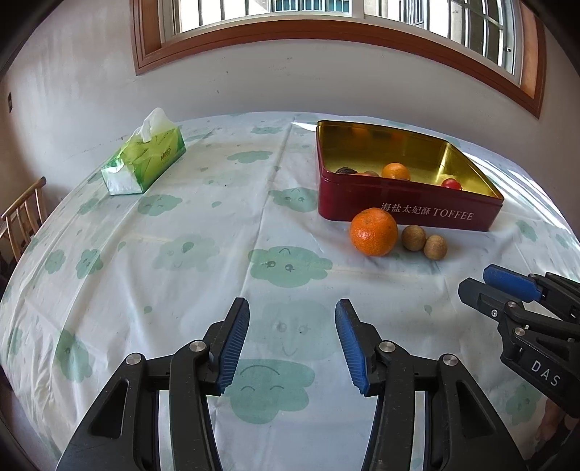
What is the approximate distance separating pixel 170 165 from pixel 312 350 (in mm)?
343

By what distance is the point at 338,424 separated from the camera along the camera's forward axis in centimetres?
9.8

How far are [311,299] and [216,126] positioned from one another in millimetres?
467

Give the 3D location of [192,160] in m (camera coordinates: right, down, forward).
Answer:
(-0.165, -0.141, 0.326)

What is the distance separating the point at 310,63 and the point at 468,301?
2.200 feet

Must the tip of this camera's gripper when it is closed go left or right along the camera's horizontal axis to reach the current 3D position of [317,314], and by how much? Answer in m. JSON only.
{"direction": "right", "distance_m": 0.019}

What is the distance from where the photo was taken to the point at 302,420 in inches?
3.99

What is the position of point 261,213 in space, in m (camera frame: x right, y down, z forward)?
(-0.031, -0.032, 0.224)

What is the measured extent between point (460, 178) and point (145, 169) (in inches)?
18.91

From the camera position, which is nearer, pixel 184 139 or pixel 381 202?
pixel 381 202

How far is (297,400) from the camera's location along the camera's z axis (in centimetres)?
11.0

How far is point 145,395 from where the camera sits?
0.05 metres

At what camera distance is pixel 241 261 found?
0.601ft

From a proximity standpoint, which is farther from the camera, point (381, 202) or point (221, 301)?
point (381, 202)

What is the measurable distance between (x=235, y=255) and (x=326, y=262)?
7.7 cm

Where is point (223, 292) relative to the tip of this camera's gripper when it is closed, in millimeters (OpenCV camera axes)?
(-52, 2, 32)

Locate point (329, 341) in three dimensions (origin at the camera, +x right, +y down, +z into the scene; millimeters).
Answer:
(25, 64, 137)

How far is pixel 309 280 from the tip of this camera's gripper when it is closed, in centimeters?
4.2

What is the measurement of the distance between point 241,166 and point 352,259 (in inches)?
8.14

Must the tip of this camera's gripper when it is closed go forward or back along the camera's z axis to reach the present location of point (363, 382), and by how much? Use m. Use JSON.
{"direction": "back", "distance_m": 0.067}

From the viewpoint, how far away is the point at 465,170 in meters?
0.25

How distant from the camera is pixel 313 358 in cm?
12.9

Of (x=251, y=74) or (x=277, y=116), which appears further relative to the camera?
(x=251, y=74)

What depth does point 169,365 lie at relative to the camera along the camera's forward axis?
0.219 feet

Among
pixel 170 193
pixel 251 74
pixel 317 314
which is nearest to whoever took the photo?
pixel 317 314

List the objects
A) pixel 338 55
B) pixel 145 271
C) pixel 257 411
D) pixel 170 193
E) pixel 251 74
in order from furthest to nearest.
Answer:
1. pixel 251 74
2. pixel 338 55
3. pixel 170 193
4. pixel 145 271
5. pixel 257 411

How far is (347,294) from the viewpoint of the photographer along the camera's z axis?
161 millimetres
